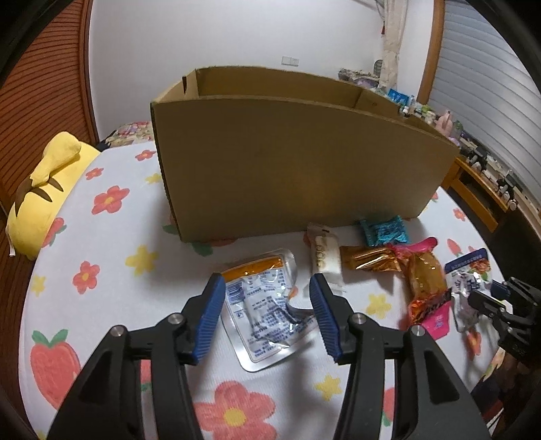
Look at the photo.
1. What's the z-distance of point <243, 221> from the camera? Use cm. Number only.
17.0
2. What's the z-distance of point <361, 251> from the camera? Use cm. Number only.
17.6
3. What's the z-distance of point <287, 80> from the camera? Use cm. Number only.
28.0
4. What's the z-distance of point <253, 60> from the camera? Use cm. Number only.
145.4
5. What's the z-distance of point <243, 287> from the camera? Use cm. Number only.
14.3
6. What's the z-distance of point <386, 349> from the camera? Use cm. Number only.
6.2
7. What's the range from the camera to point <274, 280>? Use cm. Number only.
14.3
